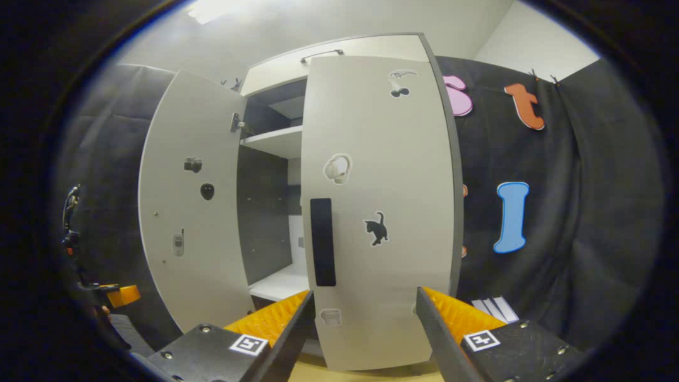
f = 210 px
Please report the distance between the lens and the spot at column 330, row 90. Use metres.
Approx. 0.344 metres.
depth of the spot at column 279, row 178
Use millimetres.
Approx. 690 millimetres.
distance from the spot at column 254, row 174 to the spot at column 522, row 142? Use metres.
Approx. 0.973 metres.
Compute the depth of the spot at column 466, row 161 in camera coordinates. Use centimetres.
Approx. 62.8 centimetres.
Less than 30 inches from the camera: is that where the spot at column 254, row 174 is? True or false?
True.
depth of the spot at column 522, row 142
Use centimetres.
Approx. 53.6 centimetres.
